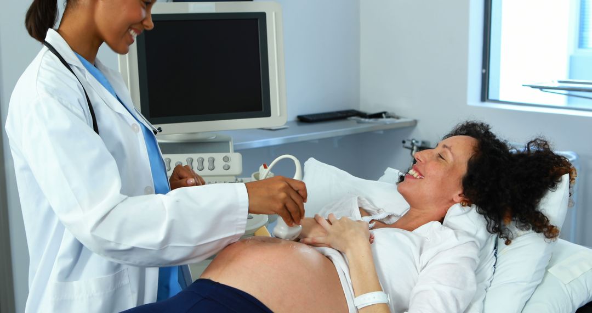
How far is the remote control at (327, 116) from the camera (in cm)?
327.5
